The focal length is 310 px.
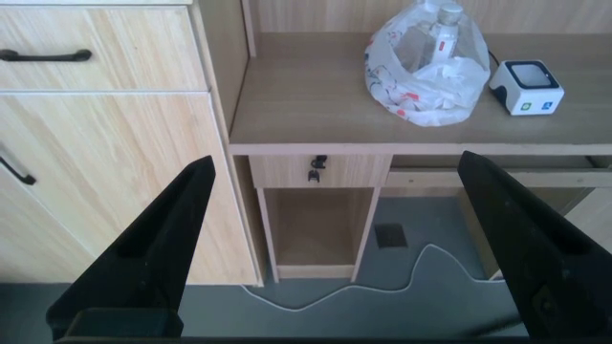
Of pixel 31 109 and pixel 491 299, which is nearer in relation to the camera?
pixel 31 109

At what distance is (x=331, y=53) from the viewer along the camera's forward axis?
2.285 ft

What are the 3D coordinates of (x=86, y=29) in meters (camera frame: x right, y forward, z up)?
(-0.266, 0.375, 0.184)

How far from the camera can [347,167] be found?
1.888ft

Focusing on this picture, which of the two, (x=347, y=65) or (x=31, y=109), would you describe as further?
(x=347, y=65)

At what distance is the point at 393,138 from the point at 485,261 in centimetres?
71.4

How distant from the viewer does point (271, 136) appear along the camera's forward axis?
1.734 feet

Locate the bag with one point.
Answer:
(426, 62)

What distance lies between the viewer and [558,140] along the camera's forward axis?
21.14 inches

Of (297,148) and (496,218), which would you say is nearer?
(496,218)

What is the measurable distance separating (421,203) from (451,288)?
0.312 meters

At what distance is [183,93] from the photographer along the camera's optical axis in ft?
1.453

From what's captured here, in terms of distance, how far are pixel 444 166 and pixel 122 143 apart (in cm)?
57.8

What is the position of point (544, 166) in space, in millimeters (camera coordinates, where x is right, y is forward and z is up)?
(467, 615, 28)

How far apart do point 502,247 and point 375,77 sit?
1.685 ft

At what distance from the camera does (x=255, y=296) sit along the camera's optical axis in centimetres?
95.3

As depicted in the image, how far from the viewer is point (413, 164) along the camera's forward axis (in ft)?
2.000

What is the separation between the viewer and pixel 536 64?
58.3 centimetres
